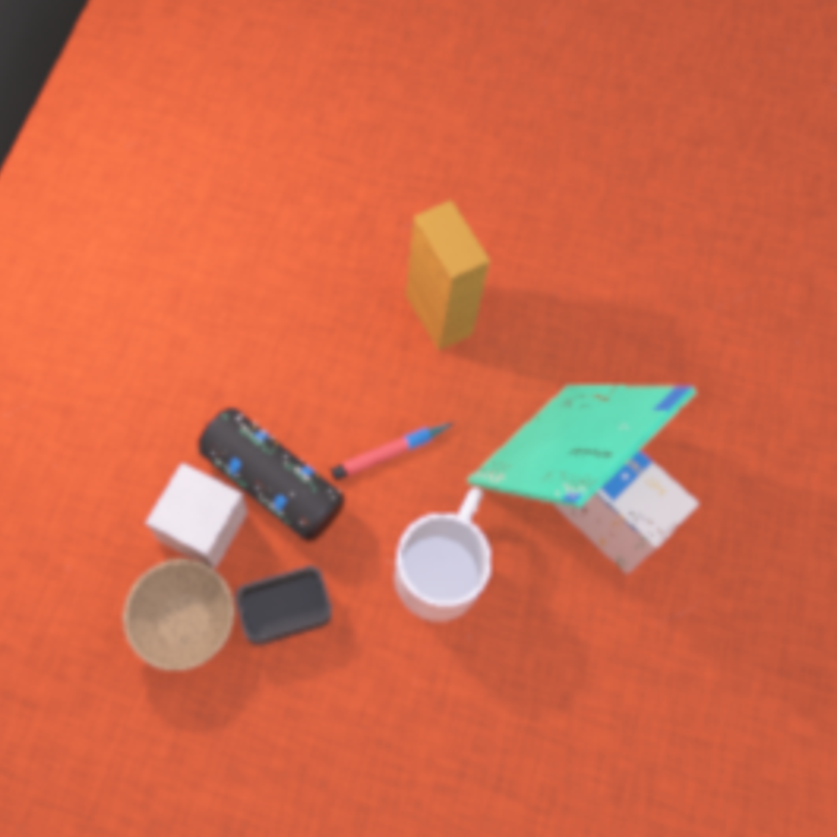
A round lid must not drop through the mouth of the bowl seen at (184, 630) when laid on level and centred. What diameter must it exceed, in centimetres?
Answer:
8.4 cm
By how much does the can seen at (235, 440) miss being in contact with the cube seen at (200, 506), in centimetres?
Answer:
0.9 cm
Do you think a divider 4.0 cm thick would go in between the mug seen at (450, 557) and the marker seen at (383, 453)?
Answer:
yes
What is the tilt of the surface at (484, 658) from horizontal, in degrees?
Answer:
0°
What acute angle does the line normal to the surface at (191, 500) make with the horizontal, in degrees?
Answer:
90°
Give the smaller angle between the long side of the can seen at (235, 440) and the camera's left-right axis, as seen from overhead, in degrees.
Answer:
38°
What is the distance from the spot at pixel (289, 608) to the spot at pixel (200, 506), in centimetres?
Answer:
11.7 cm
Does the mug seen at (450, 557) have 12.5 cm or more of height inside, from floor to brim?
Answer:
no
